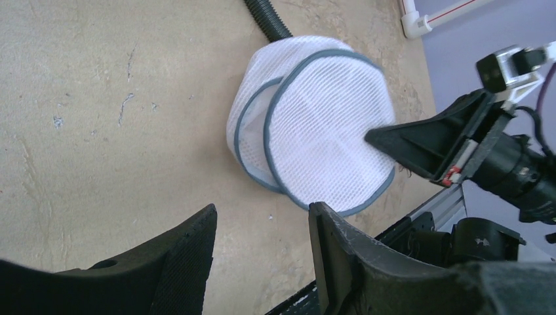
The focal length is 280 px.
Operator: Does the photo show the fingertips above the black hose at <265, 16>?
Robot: No.
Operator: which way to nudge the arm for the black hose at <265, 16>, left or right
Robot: I'd say left.
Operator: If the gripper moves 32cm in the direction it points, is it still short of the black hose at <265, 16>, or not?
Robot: no
